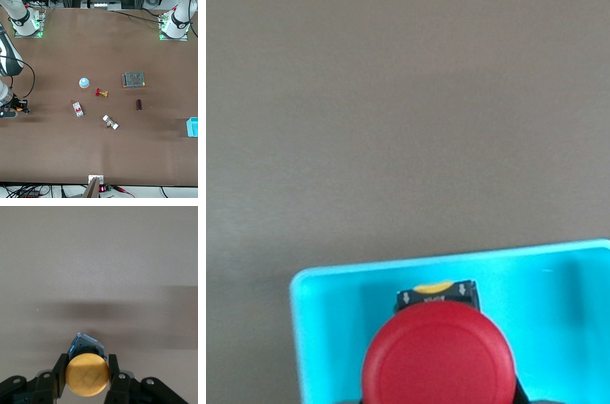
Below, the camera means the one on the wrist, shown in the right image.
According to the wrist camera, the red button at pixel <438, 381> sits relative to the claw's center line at 0.9in up.
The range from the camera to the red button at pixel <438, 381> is 4.6in.
